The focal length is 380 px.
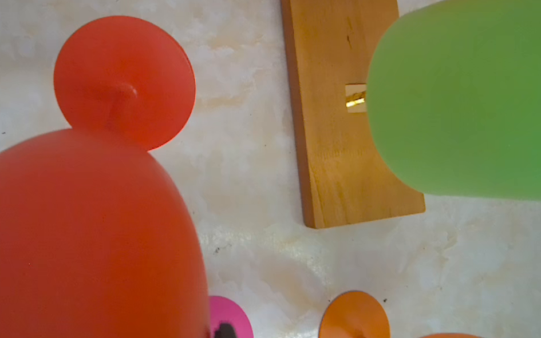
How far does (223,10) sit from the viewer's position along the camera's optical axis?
34.1 centimetres

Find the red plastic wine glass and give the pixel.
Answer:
[58,288]

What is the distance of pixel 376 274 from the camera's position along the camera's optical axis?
1.322 ft

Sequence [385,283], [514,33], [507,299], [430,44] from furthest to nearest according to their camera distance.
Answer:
[507,299]
[385,283]
[430,44]
[514,33]

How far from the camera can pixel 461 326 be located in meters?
0.444

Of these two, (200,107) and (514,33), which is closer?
(514,33)

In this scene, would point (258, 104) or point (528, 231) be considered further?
point (528, 231)

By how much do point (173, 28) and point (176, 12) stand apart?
0.014 m

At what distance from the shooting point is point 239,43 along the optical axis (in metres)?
0.347

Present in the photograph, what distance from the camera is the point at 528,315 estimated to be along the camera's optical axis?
48.3 centimetres

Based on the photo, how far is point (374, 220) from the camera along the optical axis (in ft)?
1.239

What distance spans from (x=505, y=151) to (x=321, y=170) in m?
0.218

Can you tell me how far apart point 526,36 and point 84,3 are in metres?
0.296

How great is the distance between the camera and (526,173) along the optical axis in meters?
0.142

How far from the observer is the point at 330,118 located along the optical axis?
1.184 ft

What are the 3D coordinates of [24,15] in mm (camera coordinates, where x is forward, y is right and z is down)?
(269, -197, -114)

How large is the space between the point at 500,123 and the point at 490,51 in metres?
0.022

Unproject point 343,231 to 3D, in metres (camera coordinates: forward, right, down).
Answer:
(0.388, 0.063, 0.053)
